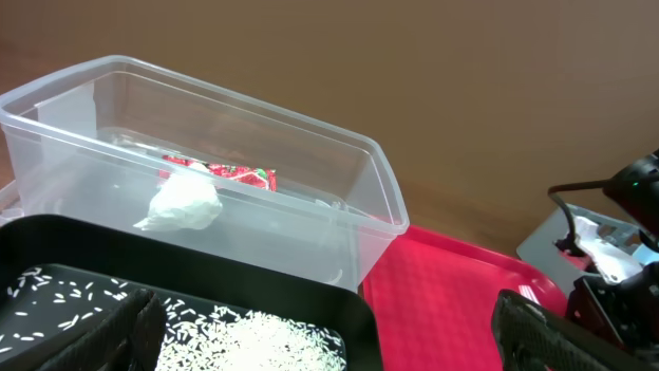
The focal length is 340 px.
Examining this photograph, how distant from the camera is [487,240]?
0.553 metres

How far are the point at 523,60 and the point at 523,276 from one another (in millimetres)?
343

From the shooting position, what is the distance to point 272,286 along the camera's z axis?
27.5 cm

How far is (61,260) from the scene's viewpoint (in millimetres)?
253

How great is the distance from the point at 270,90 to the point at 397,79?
21.1 centimetres

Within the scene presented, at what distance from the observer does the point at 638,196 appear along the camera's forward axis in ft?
0.944

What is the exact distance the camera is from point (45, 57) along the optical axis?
53.0cm

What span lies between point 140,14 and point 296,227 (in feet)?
1.494

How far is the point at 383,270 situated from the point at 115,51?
52.3cm

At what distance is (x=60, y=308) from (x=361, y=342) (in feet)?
0.709

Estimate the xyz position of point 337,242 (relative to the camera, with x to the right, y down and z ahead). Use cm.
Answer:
(0.6, 4.7, 28.1)

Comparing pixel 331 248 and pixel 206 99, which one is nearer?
pixel 331 248

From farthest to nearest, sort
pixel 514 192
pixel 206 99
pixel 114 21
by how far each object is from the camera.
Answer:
pixel 514 192, pixel 114 21, pixel 206 99

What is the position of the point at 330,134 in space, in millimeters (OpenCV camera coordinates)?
(0, -61, 413)

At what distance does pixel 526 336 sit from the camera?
0.079 m

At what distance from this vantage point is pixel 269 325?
0.277 metres

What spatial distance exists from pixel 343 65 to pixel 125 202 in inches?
15.92

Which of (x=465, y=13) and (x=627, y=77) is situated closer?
(x=465, y=13)

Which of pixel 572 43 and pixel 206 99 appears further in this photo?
pixel 572 43

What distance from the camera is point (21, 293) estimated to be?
22.8 centimetres

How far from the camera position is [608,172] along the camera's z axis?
66.8 cm

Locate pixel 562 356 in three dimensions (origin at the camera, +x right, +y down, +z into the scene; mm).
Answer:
(46, 34, 67)

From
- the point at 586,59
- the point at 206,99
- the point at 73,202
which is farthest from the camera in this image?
the point at 586,59
